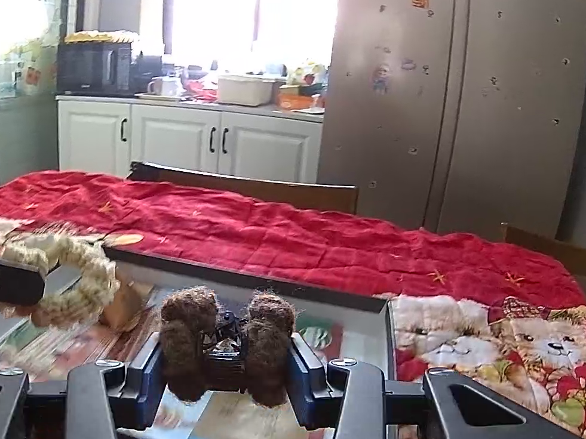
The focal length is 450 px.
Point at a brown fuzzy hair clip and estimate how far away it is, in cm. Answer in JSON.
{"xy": [211, 351], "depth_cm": 12.6}
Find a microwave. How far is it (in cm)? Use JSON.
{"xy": [91, 68], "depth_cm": 200.2}
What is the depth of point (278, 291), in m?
0.400
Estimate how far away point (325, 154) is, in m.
1.443
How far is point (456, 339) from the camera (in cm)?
38.2
